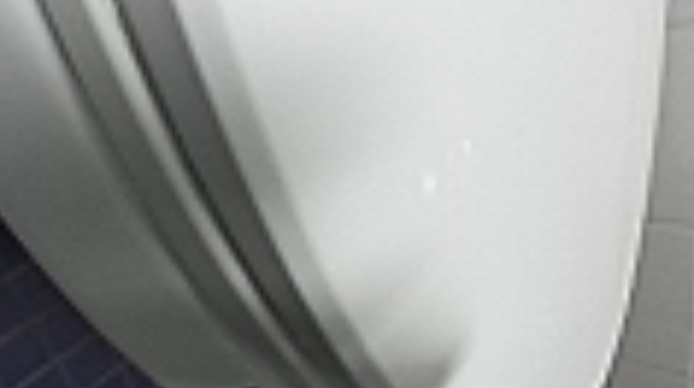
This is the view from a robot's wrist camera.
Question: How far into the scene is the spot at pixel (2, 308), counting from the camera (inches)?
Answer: roughly 19.1 in

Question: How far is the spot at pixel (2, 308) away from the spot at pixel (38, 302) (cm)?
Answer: roughly 3.1 cm

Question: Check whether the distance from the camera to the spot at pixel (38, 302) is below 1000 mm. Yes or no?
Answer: yes

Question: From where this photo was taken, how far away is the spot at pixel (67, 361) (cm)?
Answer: roughly 53.5 cm

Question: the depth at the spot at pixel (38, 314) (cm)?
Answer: roughly 50.9 cm

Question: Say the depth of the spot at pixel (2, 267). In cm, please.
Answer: roughly 48.2 cm

